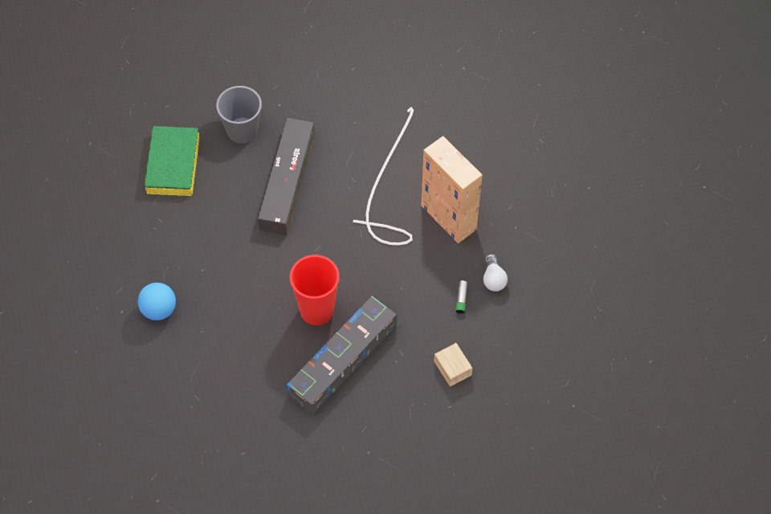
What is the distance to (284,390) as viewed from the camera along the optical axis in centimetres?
244.0

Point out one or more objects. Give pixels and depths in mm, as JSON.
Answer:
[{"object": "cup", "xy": [315, 283], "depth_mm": 2481}, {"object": "bulb", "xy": [494, 275], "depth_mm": 2493}]

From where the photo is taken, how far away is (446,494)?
2364 millimetres

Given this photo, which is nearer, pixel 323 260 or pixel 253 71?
pixel 323 260

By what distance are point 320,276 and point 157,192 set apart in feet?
1.055

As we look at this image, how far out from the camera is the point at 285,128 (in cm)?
261.6

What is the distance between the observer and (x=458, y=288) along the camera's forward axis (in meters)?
2.509

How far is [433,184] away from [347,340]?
0.897 feet

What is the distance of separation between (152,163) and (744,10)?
3.374ft

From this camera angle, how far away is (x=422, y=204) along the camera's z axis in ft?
8.481

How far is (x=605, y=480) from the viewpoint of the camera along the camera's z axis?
237.4 cm

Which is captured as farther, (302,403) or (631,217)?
(631,217)

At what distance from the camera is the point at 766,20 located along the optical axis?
9.075ft

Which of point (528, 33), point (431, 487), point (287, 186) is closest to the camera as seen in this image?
point (431, 487)

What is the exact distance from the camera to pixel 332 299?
2.424 meters

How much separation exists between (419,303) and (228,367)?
30.6 cm

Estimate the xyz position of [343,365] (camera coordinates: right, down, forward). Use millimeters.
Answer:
(-62, 160, 2419)

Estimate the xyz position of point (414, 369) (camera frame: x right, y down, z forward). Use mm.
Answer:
(43, 168, 2458)
